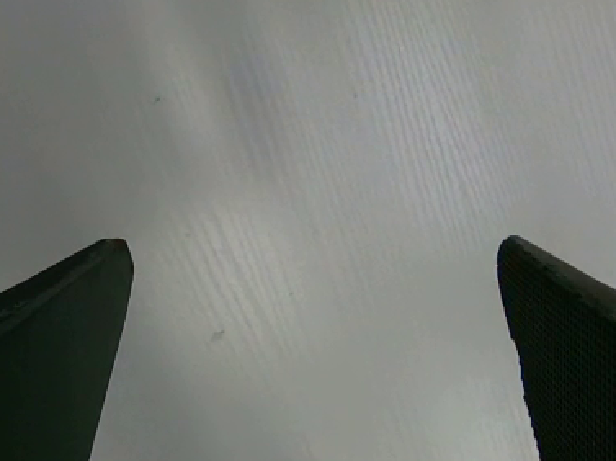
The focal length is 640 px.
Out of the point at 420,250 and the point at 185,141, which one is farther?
the point at 420,250

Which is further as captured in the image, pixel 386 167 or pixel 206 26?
pixel 386 167

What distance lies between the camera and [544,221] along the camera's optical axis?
32.4 centimetres

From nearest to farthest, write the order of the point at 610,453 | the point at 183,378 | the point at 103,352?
the point at 610,453 → the point at 103,352 → the point at 183,378

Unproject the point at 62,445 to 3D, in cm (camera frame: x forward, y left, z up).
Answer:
(11.5, 4.3, -3.8)

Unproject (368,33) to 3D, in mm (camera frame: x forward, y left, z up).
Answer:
(276, -27, 87)

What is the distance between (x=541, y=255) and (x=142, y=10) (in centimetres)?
18.9

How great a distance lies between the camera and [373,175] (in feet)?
0.959

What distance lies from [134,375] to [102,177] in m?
0.088

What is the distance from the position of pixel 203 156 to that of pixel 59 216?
63 mm

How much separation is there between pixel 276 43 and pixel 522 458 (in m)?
0.255

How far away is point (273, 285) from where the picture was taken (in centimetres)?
29.1

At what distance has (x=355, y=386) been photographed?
315mm

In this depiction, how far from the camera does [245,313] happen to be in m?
0.291

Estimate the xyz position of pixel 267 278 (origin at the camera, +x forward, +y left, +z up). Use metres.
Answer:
(0.289, 0.018, -0.021)

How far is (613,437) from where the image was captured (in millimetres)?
95

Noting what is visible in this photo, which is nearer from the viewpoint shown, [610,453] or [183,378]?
[610,453]

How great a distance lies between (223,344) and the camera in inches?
11.45

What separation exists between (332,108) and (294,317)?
0.097 meters

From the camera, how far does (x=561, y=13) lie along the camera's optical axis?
0.983ft

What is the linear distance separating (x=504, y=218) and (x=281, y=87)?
0.130 meters

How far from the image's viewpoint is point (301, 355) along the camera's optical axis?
0.995 feet

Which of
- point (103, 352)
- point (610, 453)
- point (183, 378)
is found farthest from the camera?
point (183, 378)
